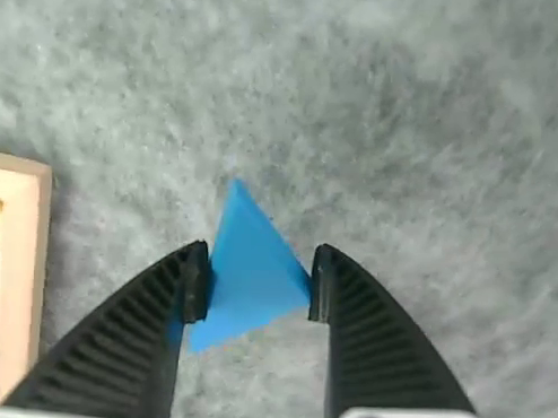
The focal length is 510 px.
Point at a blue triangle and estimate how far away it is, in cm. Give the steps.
Location: (247, 266)
Edge pixels: (210, 264), (310, 291)
Size in the image = √((310 - 210)² + (291 - 264)²) = 104 px
True size ≈ 2.5 cm
Depth = focal length × true size / size in the image = 510 × 2.5 / 104 = 12.3 cm
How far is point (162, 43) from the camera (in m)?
0.131
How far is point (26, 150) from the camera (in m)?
0.145
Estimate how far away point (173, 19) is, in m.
0.129
